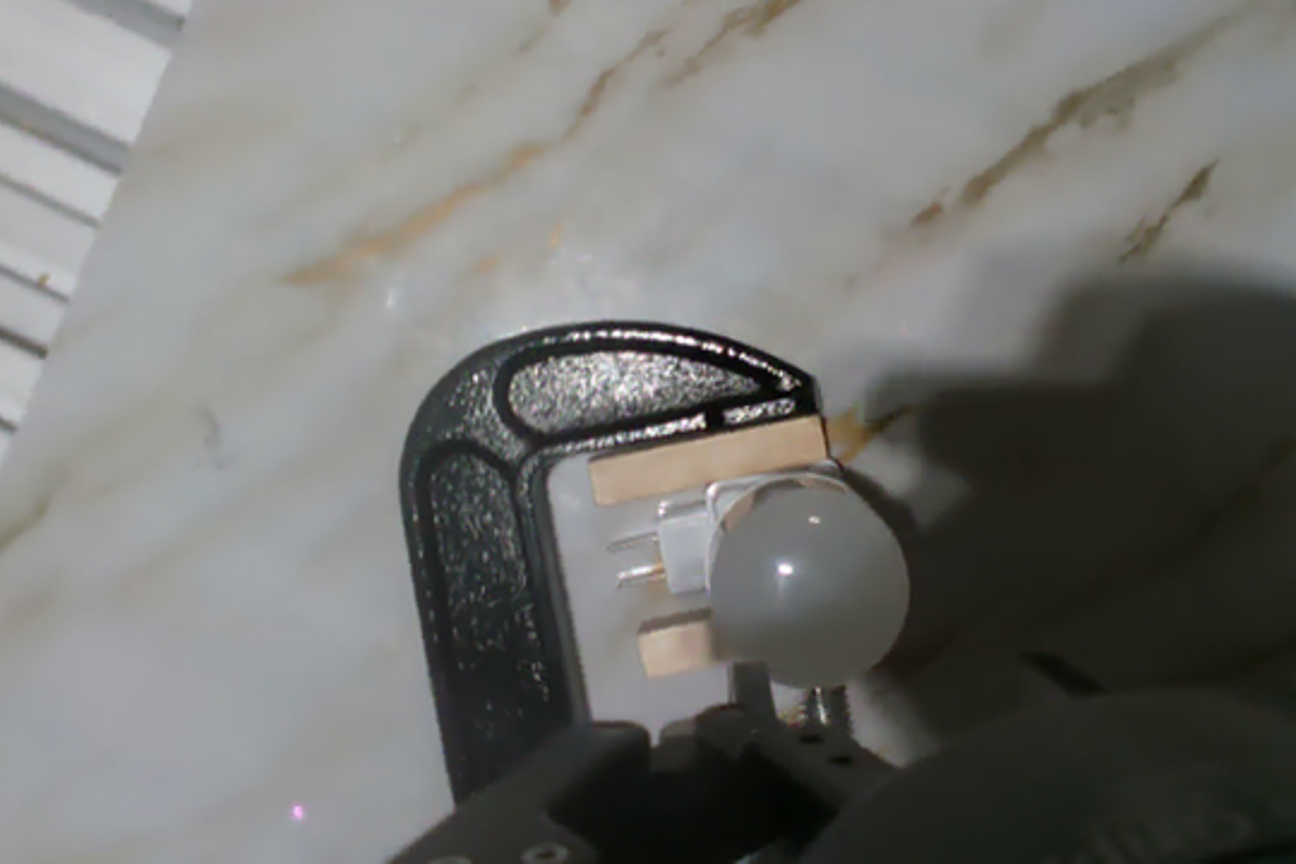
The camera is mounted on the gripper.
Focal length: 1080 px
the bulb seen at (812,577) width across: 46 millimetres
